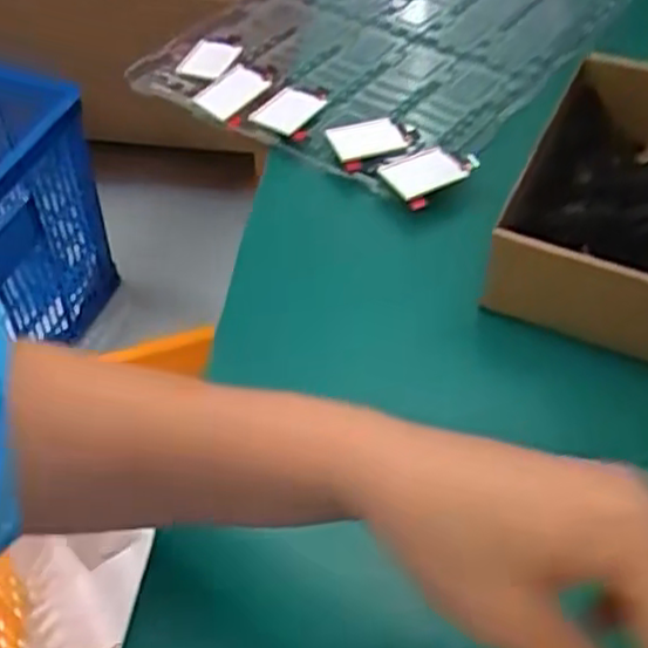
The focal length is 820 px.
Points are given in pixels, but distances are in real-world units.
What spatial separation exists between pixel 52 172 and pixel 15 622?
61.4 centimetres

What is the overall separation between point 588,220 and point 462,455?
0.832 ft

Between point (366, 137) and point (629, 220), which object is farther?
point (366, 137)

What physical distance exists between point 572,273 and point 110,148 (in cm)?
124.9

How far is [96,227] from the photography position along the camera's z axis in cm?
124.8

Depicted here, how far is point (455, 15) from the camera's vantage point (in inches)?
24.62

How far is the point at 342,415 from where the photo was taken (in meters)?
0.27

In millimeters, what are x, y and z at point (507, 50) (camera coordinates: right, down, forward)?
(130, -193, 591)

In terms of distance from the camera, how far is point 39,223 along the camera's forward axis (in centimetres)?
122.3

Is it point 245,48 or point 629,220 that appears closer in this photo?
point 629,220

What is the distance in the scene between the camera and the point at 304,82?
0.58 m

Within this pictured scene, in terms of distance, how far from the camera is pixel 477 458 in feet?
0.83

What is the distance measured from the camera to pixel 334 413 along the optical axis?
27.2cm

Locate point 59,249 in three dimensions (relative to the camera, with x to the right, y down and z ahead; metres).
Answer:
(-0.418, -0.118, 1.286)

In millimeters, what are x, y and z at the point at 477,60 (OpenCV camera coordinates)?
(108, -186, 588)

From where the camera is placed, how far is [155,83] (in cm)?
58.0

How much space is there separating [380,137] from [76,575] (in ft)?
1.94

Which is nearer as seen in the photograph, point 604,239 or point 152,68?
point 604,239

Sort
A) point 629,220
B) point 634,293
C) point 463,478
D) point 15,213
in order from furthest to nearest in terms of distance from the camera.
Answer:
point 15,213 > point 629,220 > point 634,293 > point 463,478

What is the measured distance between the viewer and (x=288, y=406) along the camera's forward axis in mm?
279

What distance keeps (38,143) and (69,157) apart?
78 millimetres

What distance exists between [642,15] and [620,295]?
1.017 ft

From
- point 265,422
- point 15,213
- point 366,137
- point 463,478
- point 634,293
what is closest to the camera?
point 463,478
